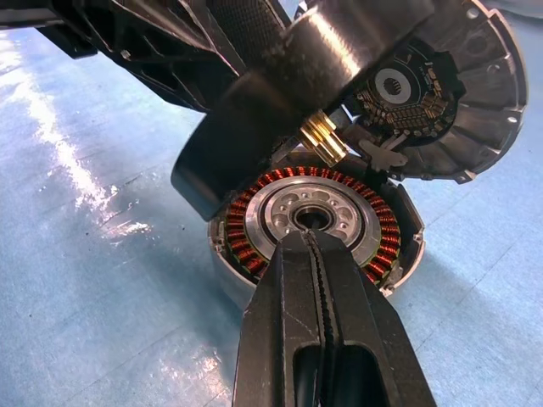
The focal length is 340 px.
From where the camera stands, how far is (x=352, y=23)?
65mm

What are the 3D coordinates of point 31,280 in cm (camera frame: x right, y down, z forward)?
(-11.4, 3.8, 16.0)

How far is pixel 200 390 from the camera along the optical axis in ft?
0.42

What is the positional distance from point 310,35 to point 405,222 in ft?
0.36

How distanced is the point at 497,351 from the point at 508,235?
73mm

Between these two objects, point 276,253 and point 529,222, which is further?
point 529,222

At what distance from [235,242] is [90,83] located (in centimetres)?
24.5

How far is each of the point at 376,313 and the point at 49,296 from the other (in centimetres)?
15.3

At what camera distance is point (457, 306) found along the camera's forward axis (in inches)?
6.05

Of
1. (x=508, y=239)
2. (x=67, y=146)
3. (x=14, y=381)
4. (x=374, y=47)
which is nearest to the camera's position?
(x=374, y=47)

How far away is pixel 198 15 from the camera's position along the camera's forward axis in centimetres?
7.5

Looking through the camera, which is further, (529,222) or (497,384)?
(529,222)

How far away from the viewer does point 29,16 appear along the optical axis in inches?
3.37

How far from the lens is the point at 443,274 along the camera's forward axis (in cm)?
16.5

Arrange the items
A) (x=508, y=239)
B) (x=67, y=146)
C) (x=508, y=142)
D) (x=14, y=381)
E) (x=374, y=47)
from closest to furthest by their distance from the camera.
(x=374, y=47) < (x=508, y=142) < (x=14, y=381) < (x=508, y=239) < (x=67, y=146)

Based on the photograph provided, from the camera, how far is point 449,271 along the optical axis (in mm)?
166

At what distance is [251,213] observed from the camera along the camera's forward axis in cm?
15.3

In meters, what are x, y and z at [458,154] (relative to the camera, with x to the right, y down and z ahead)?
(0.071, -0.018, 0.124)

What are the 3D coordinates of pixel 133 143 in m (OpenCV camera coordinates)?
(-0.095, -0.042, 0.236)

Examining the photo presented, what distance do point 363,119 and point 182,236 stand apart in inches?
4.28

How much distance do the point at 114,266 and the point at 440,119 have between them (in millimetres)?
158

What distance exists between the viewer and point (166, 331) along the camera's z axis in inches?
5.66

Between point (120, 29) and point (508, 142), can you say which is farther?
point (508, 142)
